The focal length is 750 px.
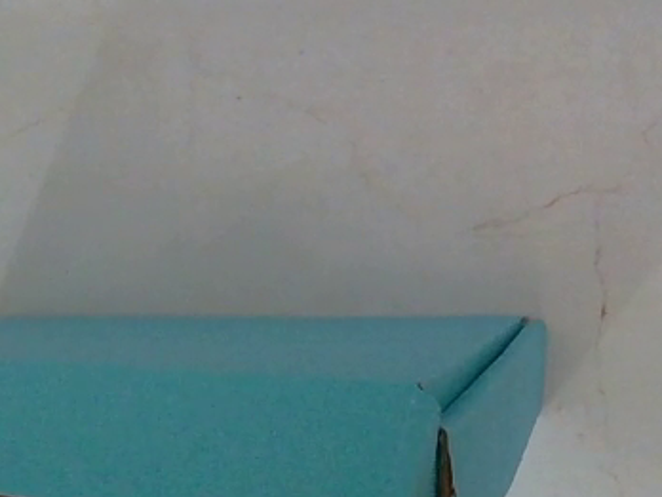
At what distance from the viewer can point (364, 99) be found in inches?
9.06

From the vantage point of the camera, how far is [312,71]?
0.774 ft

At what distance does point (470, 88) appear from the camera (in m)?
0.218

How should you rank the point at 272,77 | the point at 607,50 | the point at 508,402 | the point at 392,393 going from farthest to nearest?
the point at 272,77, the point at 607,50, the point at 508,402, the point at 392,393

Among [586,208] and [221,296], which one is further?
[221,296]

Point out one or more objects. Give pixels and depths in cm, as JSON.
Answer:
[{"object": "paper box", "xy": [143, 421], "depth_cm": 11.2}]

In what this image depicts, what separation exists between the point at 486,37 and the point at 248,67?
0.076 m

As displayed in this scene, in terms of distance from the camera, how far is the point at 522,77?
8.38 inches

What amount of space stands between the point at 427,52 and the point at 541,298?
0.262ft

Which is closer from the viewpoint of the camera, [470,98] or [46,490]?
[46,490]

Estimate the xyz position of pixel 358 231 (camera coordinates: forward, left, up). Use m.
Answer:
(0.232, -0.009, 0.005)

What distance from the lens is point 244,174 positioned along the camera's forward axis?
0.245m

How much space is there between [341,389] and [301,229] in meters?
0.134

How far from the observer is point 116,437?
11.0cm

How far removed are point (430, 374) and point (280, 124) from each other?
0.140m

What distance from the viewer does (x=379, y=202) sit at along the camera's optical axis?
0.751ft

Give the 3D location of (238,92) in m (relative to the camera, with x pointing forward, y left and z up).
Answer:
(0.245, 0.029, 0.050)

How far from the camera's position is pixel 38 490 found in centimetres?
10.3
